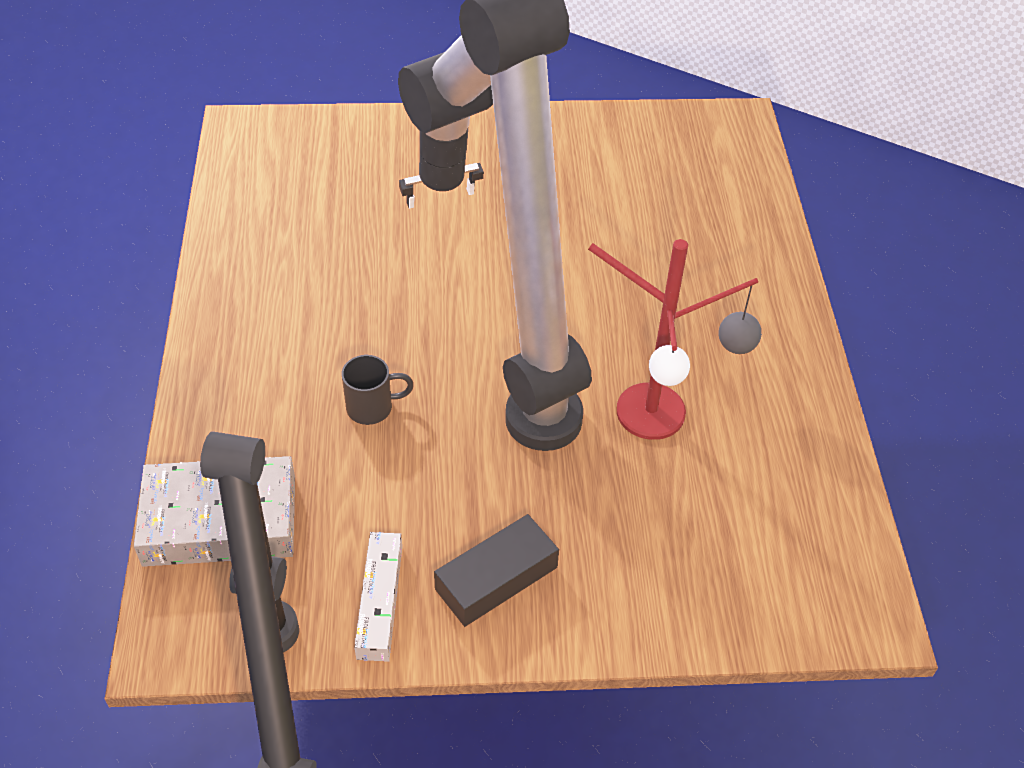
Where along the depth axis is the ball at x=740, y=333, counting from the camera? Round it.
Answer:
Around 6 ft
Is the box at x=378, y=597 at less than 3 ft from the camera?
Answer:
No
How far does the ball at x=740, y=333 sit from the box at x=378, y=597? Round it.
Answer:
Around 2 ft
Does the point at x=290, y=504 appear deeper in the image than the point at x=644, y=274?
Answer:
No
